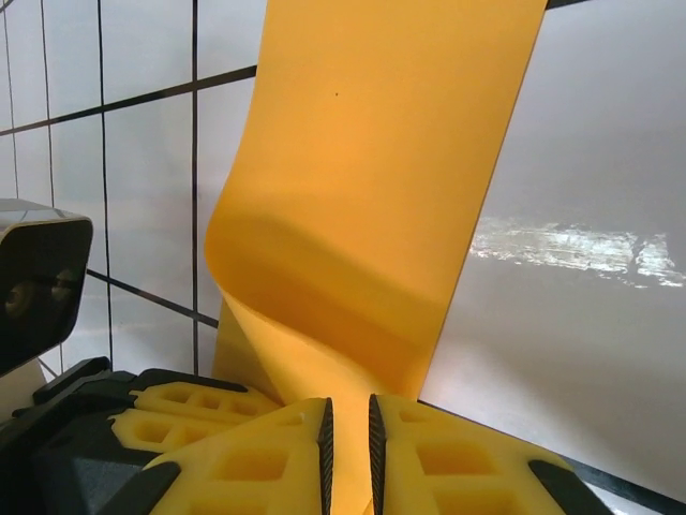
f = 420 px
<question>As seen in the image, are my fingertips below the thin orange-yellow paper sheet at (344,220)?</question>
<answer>yes</answer>
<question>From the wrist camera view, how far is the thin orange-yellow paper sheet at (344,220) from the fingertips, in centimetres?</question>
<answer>6.0</answer>
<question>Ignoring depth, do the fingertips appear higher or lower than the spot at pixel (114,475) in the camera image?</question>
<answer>higher</answer>
